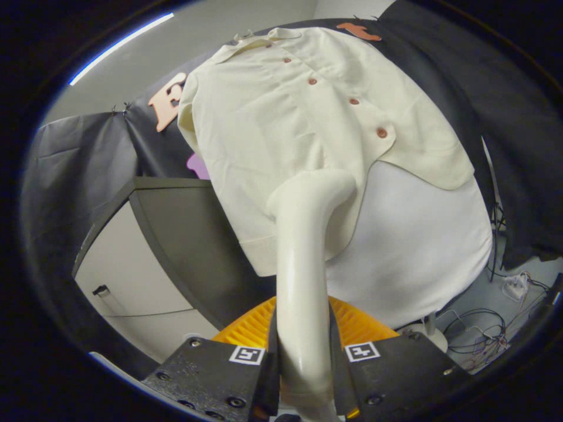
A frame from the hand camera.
How far from the camera would you say the spot at (x=410, y=211) is? Use a full sentence.
The depth of the spot at (x=410, y=211) is 21 cm.
How far away from the viewer does the cream buttoned shirt at (x=301, y=117) sit? Use a full sentence.
The camera depth at the cream buttoned shirt at (x=301, y=117) is 25 cm.
Where in the image do you see the white padded board, and how far from the camera (in centimetres)?
(x=424, y=247), 19 cm
